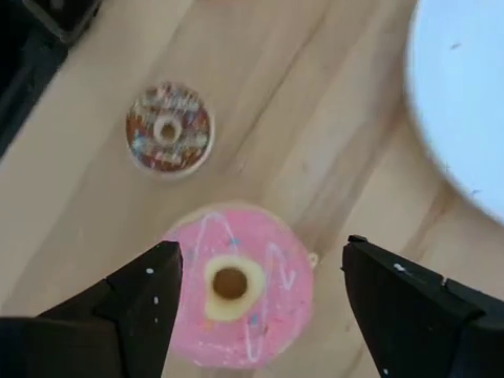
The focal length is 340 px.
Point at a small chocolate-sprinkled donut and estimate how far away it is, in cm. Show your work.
Position in the image: (167, 128)
Edges: (149, 171), (190, 89)
Size in pixels = √((190 - 149)² + (171 - 89)²) = 92 px
Physical size ≈ 4.7 cm
Depth = focal length · physical size / size in pixels = 340 · 4.7 / 92 = 17.4 cm
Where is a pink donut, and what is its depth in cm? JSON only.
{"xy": [233, 284], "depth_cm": 17.5}
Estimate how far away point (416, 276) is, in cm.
7.6
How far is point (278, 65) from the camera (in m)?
0.194
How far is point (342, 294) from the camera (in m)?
0.189
